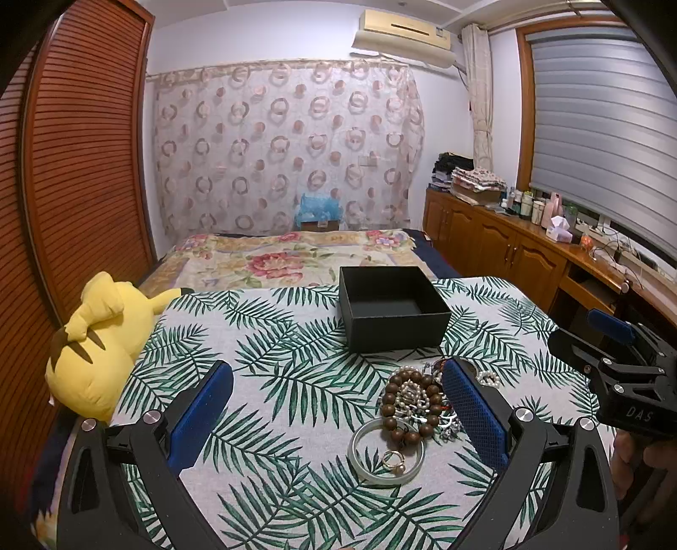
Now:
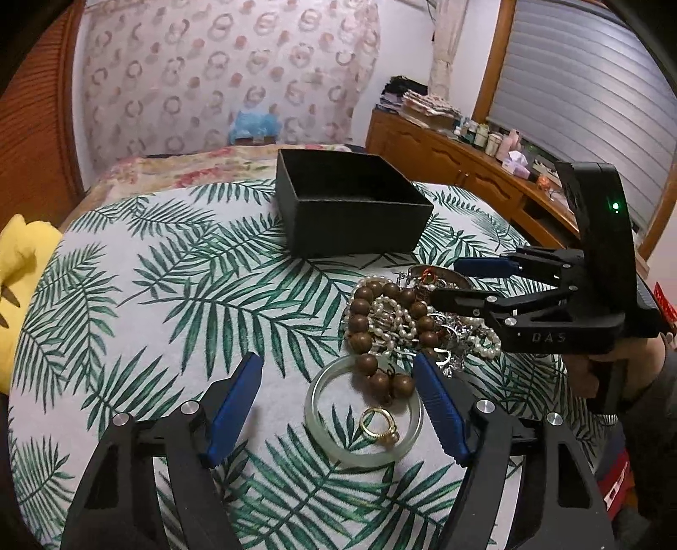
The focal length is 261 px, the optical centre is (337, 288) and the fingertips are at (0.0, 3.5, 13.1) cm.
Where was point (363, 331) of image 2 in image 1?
[391, 403]
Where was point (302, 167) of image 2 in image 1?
[357, 281]
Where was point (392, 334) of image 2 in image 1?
[411, 406]
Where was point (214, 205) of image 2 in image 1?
[293, 307]
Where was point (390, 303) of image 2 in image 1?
[413, 385]
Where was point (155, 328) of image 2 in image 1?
[254, 393]
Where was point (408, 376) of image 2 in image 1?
[416, 432]
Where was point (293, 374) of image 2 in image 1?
[343, 427]
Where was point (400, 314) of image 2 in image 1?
[419, 393]
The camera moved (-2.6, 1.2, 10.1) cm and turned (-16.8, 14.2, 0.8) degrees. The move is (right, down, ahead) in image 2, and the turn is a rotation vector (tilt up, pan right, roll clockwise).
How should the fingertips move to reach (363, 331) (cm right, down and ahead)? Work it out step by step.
In image 1: (391, 403)
Lens distortion: too large to triangulate
Estimated depth ≈ 16.6 cm
Right of the camera = (x − centre x) × depth / focal length = (363 − 337) × 16.6 / 261 = 1.7 cm
Down from the camera = (y − centre y) × depth / focal length = (331 − 288) × 16.6 / 261 = 2.7 cm
From the fingertips = (right, down, depth) − fingertips = (1.7, 2.7, 16.6) − (0.0, 3.5, 13.1) = (1.7, -0.8, 3.5) cm
Between the fingers? no
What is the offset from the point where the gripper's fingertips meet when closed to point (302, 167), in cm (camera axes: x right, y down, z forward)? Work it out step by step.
In image 1: (357, 281)
Lens distortion: too large to triangulate
Estimated depth ≈ 27.8 cm
Right of the camera ≈ -4.1 cm
Down from the camera ≈ -14.0 cm
From the fingertips = (right, down, depth) − fingertips = (-4.1, -14.0, 27.8) − (0.0, 3.5, 13.1) = (-4.1, -17.5, 14.7) cm
Between the fingers? no
